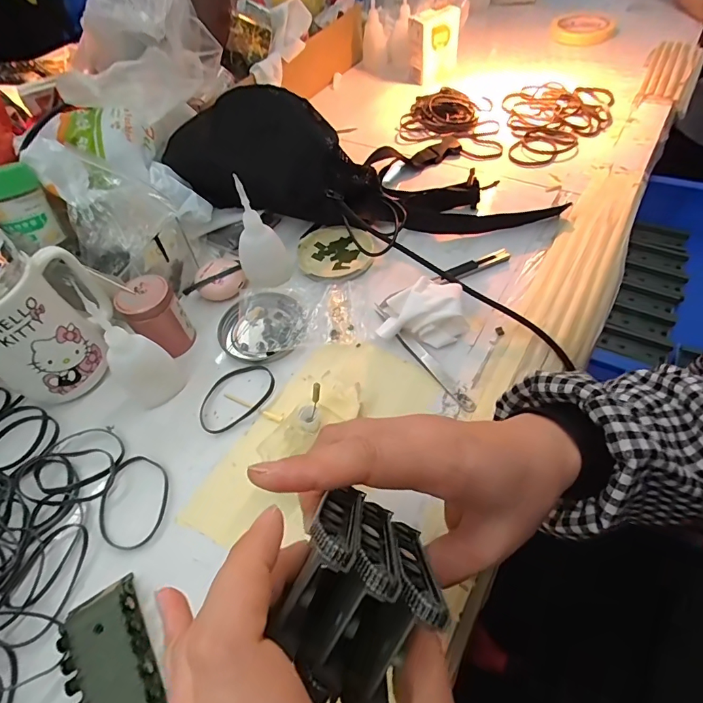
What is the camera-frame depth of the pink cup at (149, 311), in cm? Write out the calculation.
Opposite edges: (128, 281), (189, 349)
Real size across the view: about 8.0 cm
Apparent size = sqrt((189 - 128)^2 + (349 - 281)^2) = 91 px
Focal length: about 430 px
Depth = focal length * real size / apparent size = 430 * 8.0 / 91 = 37.8 cm
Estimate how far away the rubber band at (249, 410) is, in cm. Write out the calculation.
Opposite edges: (200, 425), (271, 372)
Real size across the view: about 7.5 cm
Apparent size = sqrt((271 - 200)^2 + (425 - 372)^2) = 89 px
Depth = focal length * real size / apparent size = 430 * 7.5 / 89 = 36.2 cm
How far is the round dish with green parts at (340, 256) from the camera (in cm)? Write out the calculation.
Opposite edges: (297, 248), (383, 248)
Real size across the view: about 9.1 cm
Apparent size = 383 - 297 = 86 px
Depth = focal length * real size / apparent size = 430 * 9.1 / 86 = 45.5 cm
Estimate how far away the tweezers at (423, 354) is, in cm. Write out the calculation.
Opposite edges: (376, 306), (472, 411)
Real size across the view: about 12.1 cm
Apparent size = sqrt((472 - 376)^2 + (411 - 306)^2) = 142 px
Depth = focal length * real size / apparent size = 430 * 12.1 / 142 = 36.6 cm
